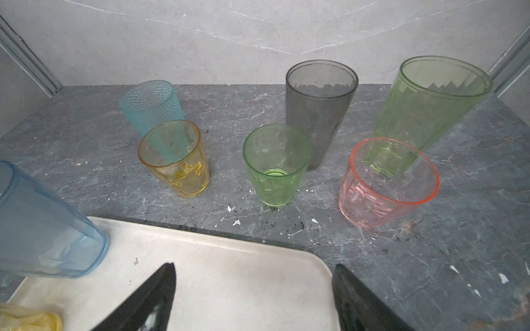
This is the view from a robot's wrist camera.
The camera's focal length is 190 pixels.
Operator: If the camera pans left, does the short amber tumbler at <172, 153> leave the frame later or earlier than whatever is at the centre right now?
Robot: later
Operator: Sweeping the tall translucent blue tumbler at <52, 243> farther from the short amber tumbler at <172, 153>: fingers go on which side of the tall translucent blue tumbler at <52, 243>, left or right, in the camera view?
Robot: right
